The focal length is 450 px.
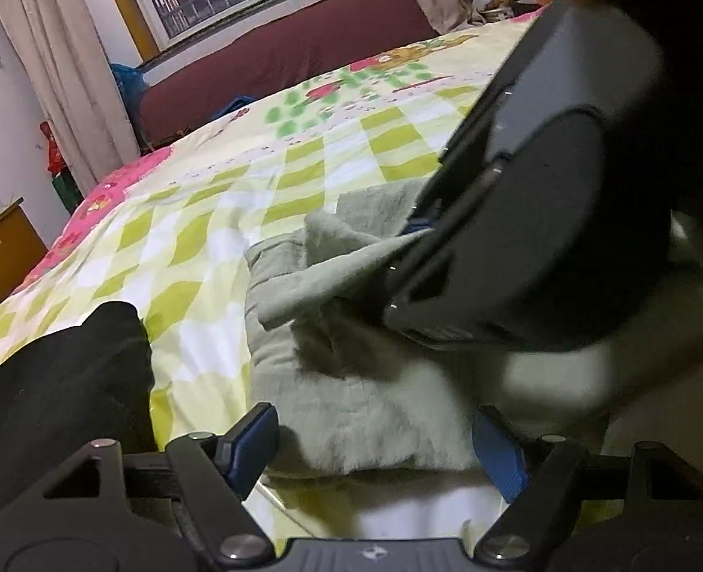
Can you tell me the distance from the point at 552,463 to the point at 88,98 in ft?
8.540

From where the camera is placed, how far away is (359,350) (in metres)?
0.167

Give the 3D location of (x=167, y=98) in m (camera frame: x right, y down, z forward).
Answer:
(-0.971, -0.992, 2.079)

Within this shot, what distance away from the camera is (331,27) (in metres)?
1.940

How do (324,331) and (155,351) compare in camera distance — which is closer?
(324,331)

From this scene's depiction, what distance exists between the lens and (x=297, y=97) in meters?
1.011

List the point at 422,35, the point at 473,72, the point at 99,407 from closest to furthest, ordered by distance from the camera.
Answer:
1. the point at 99,407
2. the point at 473,72
3. the point at 422,35

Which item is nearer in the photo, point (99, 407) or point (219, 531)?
point (219, 531)

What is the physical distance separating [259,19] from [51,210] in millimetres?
1526

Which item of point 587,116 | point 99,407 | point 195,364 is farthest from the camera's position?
point 195,364

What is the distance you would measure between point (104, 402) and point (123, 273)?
25.9cm

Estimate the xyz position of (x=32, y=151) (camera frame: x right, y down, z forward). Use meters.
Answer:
(-1.793, -0.771, 1.968)

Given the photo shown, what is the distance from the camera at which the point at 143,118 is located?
2.115m

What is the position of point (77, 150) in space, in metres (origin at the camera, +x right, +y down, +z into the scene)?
(-1.498, -0.750, 2.036)

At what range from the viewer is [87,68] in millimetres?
1897

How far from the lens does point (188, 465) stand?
0.085m

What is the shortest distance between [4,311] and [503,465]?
84.1cm

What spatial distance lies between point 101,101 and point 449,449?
8.249 ft

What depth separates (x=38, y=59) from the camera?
179.1cm

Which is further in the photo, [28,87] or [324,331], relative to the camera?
[28,87]

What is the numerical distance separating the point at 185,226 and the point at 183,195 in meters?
0.137

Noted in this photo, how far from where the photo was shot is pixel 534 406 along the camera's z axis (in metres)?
0.148

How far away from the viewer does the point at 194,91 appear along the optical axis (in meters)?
2.059
